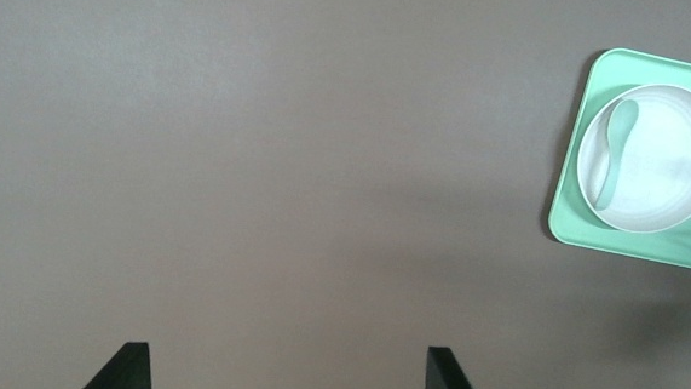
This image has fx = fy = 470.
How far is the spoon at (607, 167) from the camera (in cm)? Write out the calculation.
Real size ≈ 15.1 cm
Endpoints: (595, 208), (629, 100)
Apparent size = sqrt((629 - 595)^2 + (208 - 100)^2) = 113 px
Distance = focal length * real size / apparent size = 470 * 15.1 / 113 = 62.8 cm
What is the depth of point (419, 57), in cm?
61.0
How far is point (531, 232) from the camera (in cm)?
65.0
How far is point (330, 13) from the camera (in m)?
0.599
